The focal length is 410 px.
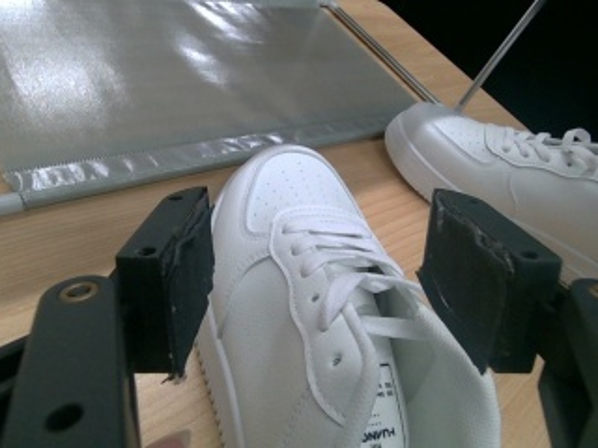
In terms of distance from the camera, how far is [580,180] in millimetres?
311

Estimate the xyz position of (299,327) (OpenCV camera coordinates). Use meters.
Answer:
(0.000, 0.038, 0.150)

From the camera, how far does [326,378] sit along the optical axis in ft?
0.419

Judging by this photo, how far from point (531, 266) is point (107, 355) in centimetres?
7.3

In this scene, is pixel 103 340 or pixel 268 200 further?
pixel 268 200

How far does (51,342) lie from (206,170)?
9.78 inches

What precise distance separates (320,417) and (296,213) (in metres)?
0.109

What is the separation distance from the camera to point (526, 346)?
80mm

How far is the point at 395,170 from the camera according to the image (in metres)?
0.389

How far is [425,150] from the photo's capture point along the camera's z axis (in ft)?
1.173

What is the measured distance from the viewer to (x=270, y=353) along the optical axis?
0.530ft

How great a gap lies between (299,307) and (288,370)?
0.96 inches

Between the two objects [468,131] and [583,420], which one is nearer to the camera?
[583,420]

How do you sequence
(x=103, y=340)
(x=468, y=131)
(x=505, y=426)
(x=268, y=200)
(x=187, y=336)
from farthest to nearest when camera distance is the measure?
(x=468, y=131)
(x=505, y=426)
(x=268, y=200)
(x=187, y=336)
(x=103, y=340)

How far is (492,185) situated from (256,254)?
0.235 m

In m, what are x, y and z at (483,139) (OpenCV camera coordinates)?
(0.159, -0.073, 0.350)

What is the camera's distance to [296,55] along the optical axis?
0.454 m

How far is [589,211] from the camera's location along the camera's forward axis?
1.014ft

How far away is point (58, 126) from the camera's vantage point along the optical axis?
0.891ft

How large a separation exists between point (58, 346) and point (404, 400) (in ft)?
0.534

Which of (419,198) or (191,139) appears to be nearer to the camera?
(191,139)

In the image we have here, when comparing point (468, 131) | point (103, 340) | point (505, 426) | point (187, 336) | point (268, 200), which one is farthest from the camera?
point (468, 131)

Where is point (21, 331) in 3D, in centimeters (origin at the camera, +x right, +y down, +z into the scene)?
(-13.3, 5.1, 19.1)
